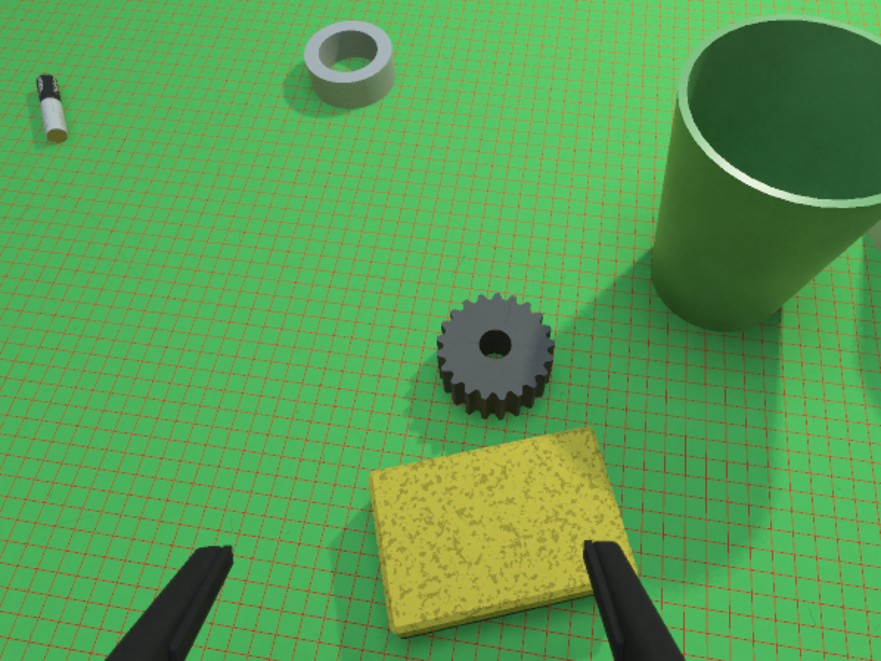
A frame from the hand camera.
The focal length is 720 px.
In this image, the battery seen at <52, 108> sits on the gripper's left.
You point straight at the cup seen at <791, 137> after moving 149mm right and 82mm up.
The off-center distance of the roll of tape seen at <346, 47> from the gripper centerline is 50mm left.
Horizontally, the sponge seen at <492, 530> is offset from the gripper to the right.
Ignoring sideways offset, the sponge seen at <492, 530> is ahead of the fingertips along the gripper's pointing direction by 95mm.
With respect to the gripper tips, the lateral displacement of the gear seen at <495, 337> is 27mm right.
For the TCP to aim directly at the spot at pixel <42, 567>, the required in-plane correction is 151mm left and 80mm down.
